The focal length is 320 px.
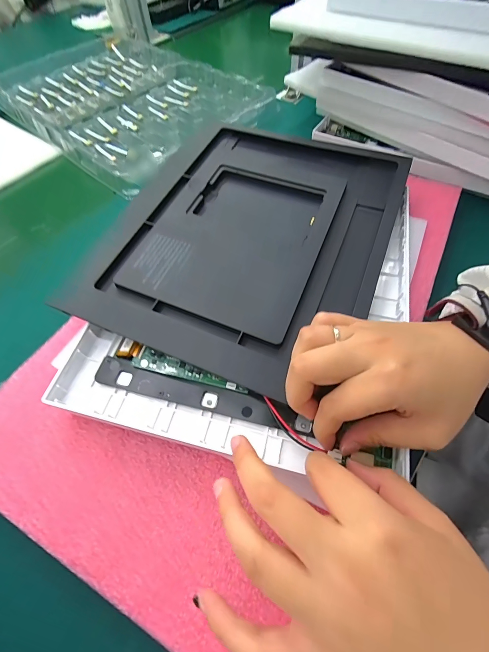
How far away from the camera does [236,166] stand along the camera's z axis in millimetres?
345

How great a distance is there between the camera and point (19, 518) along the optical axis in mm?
216

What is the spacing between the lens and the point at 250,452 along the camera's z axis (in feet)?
0.592

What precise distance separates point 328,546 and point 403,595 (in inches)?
1.22

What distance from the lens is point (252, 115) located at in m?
0.494

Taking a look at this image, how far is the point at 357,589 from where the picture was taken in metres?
0.128

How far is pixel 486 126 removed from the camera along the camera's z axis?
0.334 meters

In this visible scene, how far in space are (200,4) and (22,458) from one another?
40.35 inches

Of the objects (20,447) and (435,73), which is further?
(435,73)

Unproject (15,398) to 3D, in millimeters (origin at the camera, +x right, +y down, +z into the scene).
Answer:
(-187, 59, 260)

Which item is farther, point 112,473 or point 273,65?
point 273,65

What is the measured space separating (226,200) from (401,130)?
24.0 cm

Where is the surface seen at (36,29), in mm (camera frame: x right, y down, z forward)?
(-616, -878, 944)

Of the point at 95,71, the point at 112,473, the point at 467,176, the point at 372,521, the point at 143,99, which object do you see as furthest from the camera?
the point at 95,71

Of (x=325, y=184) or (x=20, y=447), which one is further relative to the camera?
(x=325, y=184)

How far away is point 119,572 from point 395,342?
0.222m

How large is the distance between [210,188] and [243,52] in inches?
34.06

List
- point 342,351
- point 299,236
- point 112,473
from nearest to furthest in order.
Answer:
point 342,351 → point 112,473 → point 299,236

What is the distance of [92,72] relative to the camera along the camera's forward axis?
0.636 meters

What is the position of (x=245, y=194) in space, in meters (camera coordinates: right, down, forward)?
(0.001, -0.138, 0.335)

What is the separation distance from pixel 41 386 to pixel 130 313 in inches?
3.93

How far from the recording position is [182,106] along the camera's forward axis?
55.0cm

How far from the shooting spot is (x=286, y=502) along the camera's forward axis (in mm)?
151
